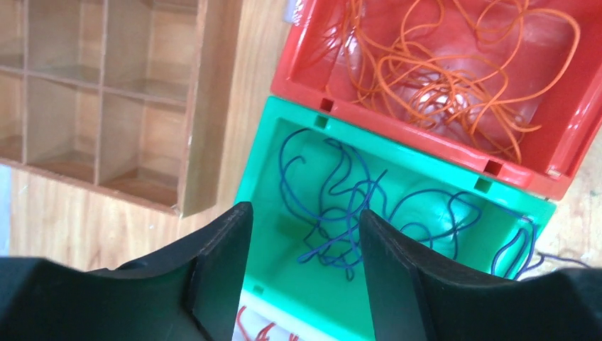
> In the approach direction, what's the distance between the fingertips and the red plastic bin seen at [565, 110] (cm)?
Along where the gripper points, the separation between its tips and the red plastic bin is 5.9cm.
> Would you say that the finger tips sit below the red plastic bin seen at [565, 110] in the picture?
Yes.
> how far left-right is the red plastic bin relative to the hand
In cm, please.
To be in line with the red plastic bin, the fingertips should slide 14.6cm right.
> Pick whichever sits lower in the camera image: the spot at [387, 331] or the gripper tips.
The spot at [387, 331] is lower in the camera image.
